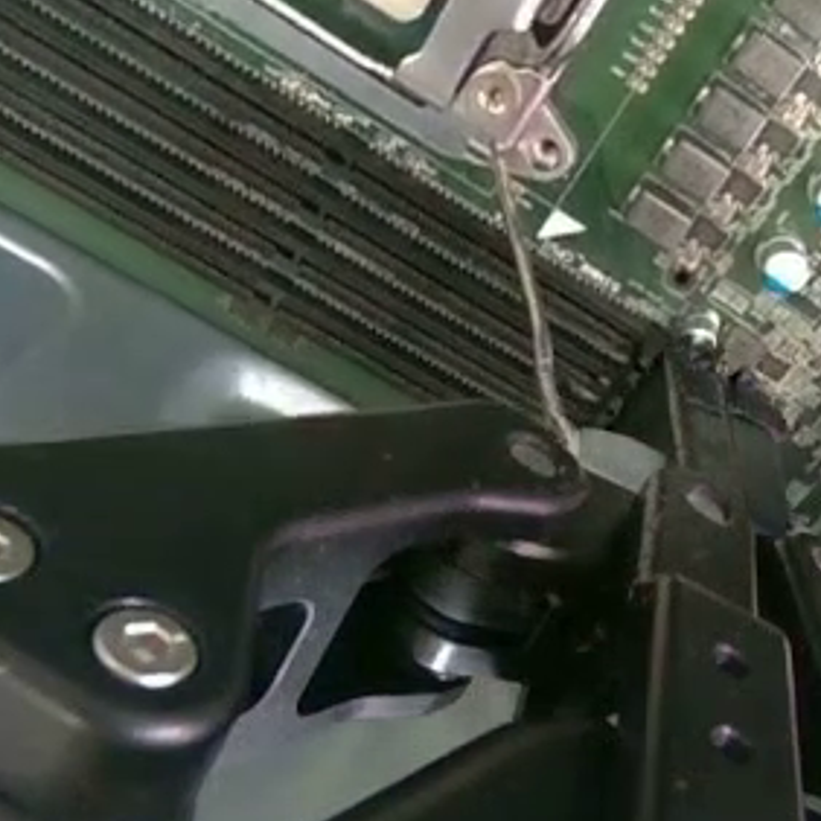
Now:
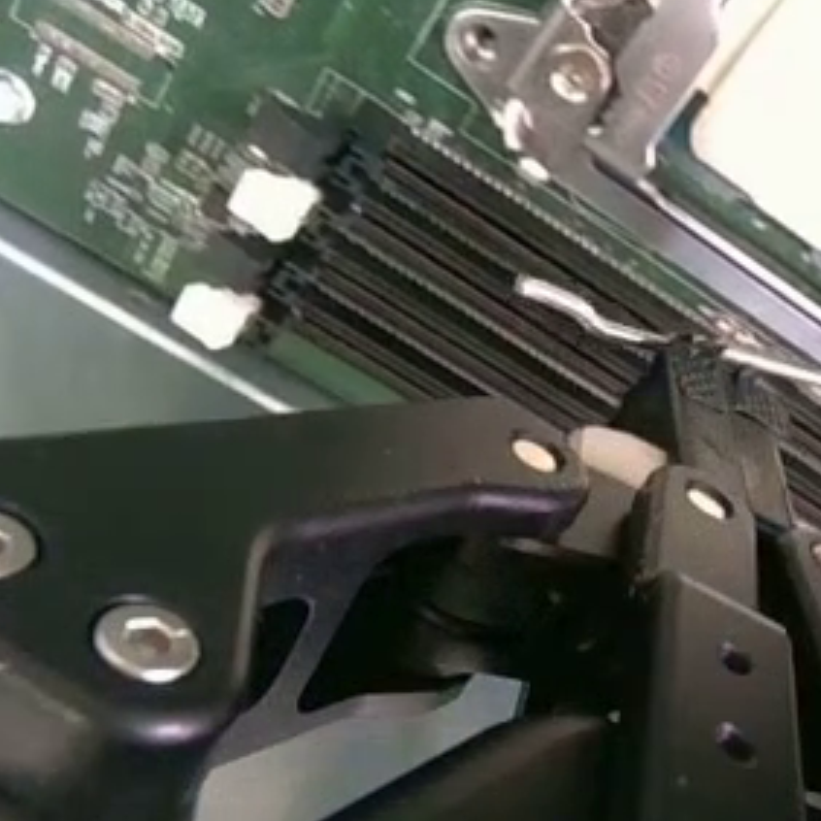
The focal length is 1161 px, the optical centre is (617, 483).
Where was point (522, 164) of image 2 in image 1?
out of view
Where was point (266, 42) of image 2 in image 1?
out of view
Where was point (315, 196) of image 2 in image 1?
out of view
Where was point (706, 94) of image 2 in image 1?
out of view
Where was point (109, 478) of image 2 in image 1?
on the gripper
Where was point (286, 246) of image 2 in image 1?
out of view
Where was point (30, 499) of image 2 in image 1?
on the gripper
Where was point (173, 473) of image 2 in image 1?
on the gripper
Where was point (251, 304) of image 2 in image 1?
out of view
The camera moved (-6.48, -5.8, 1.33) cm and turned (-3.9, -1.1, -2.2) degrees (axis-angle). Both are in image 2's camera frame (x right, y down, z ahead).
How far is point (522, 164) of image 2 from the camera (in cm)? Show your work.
Match in image 1: out of view, so can't triangulate
Estimated depth ≈ 15.9 cm
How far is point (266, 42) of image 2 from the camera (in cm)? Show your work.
Match in image 1: out of view, so can't triangulate
Estimated depth ≈ 15.6 cm
